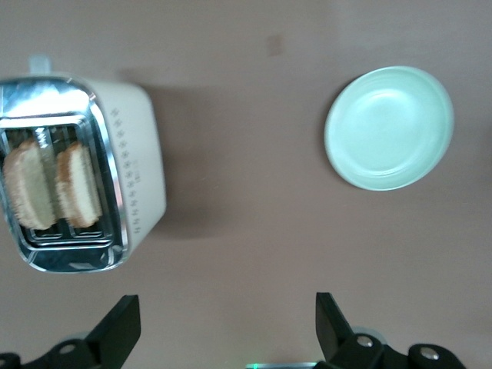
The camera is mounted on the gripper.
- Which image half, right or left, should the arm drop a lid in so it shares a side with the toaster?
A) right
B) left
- B
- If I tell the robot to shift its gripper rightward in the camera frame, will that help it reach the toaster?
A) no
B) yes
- A
